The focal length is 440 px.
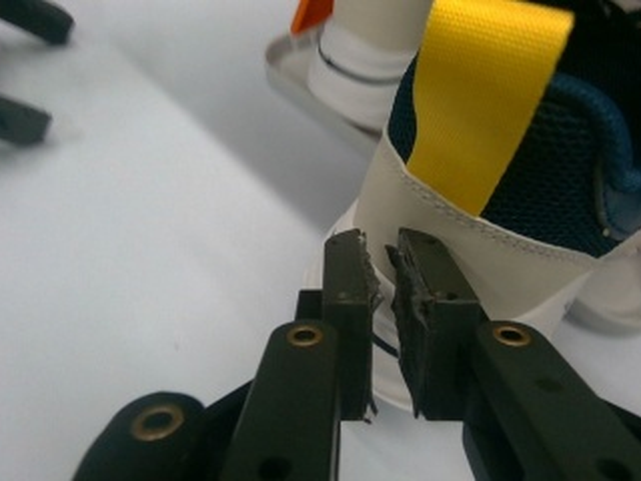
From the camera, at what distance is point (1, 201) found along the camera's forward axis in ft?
0.74

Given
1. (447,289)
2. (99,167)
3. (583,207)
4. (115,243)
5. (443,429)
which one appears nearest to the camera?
(447,289)

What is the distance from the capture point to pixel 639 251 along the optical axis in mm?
177

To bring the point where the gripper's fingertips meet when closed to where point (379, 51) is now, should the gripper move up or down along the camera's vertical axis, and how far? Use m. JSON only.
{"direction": "up", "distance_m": 0.093}

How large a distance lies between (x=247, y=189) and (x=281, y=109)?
59 mm

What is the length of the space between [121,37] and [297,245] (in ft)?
0.70

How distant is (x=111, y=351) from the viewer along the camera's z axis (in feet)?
0.58

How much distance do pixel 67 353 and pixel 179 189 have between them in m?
0.09

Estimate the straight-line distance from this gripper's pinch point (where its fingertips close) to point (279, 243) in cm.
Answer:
9.3

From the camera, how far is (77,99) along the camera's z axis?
0.27 m

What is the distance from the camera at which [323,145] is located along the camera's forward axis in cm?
23.1

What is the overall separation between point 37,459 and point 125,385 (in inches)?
1.39

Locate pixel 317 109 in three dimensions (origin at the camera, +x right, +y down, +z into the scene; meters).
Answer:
(-0.001, -0.071, 0.235)

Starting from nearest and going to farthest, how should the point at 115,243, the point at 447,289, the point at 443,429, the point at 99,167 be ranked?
1. the point at 447,289
2. the point at 443,429
3. the point at 115,243
4. the point at 99,167

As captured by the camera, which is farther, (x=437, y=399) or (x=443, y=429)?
(x=443, y=429)

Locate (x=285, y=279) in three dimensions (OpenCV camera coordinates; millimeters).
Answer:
(-15, 17, 189)

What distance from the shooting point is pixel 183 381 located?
6.56 inches

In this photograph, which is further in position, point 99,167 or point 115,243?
point 99,167

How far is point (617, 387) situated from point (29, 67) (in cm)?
36.7

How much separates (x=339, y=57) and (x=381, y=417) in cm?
16.2

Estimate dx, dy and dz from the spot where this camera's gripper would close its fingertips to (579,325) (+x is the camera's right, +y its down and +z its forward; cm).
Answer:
(8.8, 2.7, 5.5)

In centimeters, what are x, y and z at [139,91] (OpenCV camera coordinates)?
(-10.9, -9.0, 26.7)

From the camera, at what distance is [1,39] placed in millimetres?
307

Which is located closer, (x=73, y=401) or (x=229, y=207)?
(x=73, y=401)

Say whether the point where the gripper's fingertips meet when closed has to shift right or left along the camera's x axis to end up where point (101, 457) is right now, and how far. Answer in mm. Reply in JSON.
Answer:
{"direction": "left", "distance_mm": 40}

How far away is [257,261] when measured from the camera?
195 millimetres

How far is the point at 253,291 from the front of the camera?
18.7 centimetres
